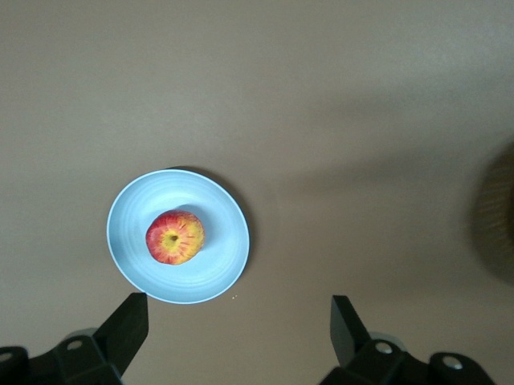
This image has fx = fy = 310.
Depth-wise, along the approach, the plate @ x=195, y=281 lies in front of the fingers by 28.7 centimeters.
Depth-wise, along the approach, the apple lies in front of the fingers by 22.6 centimeters.
To center on the apple, the arm must translate left.
In this image, the plate sits on the gripper's left.
